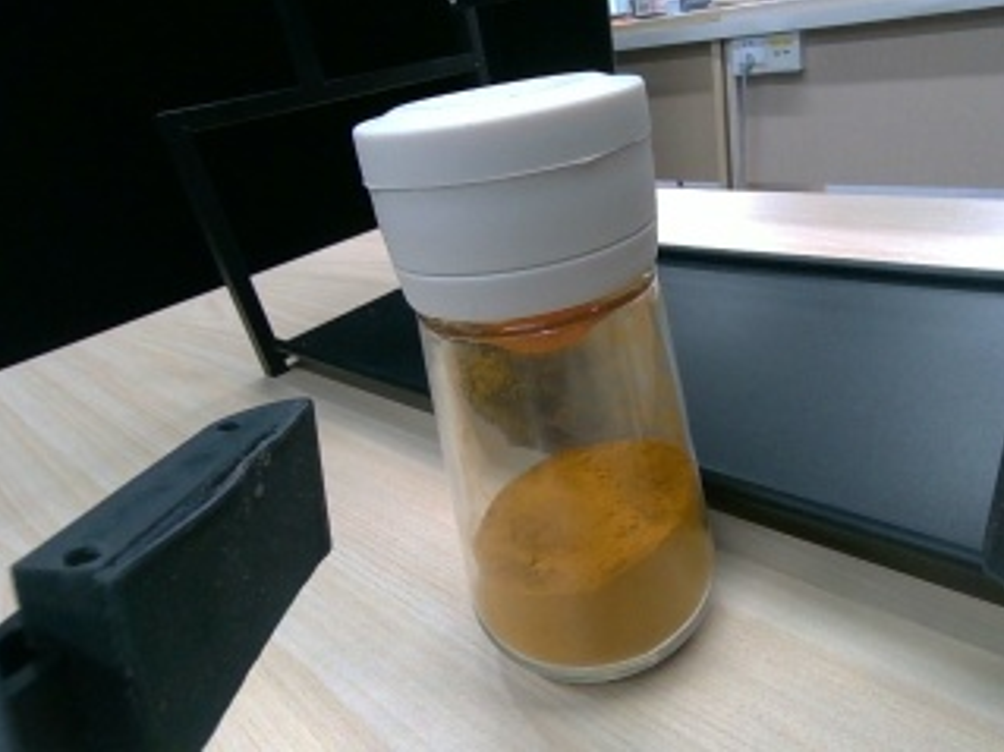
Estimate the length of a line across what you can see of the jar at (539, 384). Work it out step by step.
Real size: about 5.1 cm
Edges: (434, 407), (671, 356)
Apparent size = sqrt((671 - 434)^2 + (407 - 356)^2) = 242 px
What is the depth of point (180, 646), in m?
0.063
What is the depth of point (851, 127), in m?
1.643
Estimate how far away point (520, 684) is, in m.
0.165
